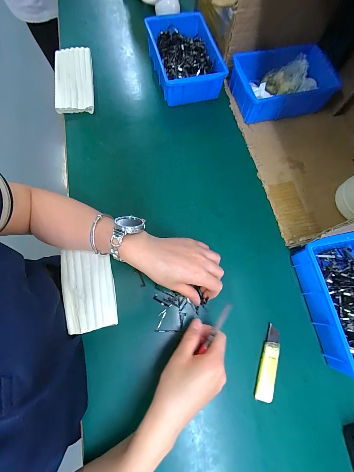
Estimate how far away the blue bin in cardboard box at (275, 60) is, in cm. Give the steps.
Edges: (230, 91), (337, 73)
True size across the line of sight ≈ 23.4 cm
Size in pixels = √((337 − 230)² + (91 − 73)²) = 109 px
Focal length ≈ 220 px
Depth = focal length × true size ÷ size in pixels = 220 × 23.4 ÷ 109 = 47.2 cm
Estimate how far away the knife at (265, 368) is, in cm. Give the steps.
Edges: (271, 323), (260, 401)
True size across the line of sight ≈ 12.1 cm
Size in pixels = √((271 − 260)² + (401 − 323)²) = 79 px
Depth = focal length × true size ÷ size in pixels = 220 × 12.1 ÷ 79 = 33.7 cm
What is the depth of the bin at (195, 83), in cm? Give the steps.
Edges: (180, 12), (196, 102)
True size across the line of sight ≈ 20.2 cm
Size in pixels = √((196 − 180)² + (102 − 12)²) = 91 px
Depth = focal length × true size ÷ size in pixels = 220 × 20.2 ÷ 91 = 48.8 cm
